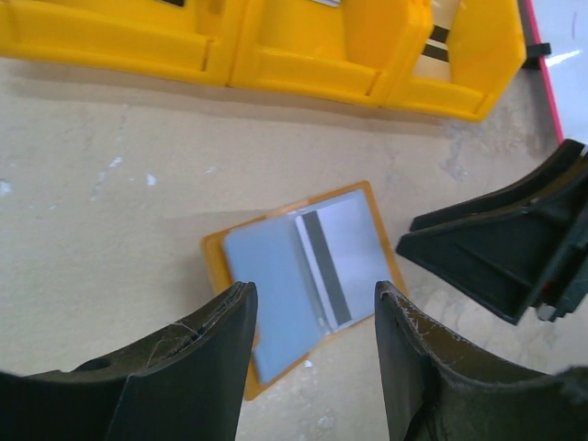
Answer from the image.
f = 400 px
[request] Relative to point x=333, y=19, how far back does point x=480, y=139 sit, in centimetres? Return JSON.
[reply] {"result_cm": 6.9}
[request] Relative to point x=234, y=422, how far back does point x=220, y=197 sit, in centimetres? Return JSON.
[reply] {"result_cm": 15.2}
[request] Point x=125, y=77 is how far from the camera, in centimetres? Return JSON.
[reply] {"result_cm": 25.3}
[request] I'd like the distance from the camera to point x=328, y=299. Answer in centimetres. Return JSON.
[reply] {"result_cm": 28.4}
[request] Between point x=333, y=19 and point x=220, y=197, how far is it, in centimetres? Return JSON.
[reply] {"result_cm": 17.8}
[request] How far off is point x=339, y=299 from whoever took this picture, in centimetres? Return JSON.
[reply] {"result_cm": 28.8}
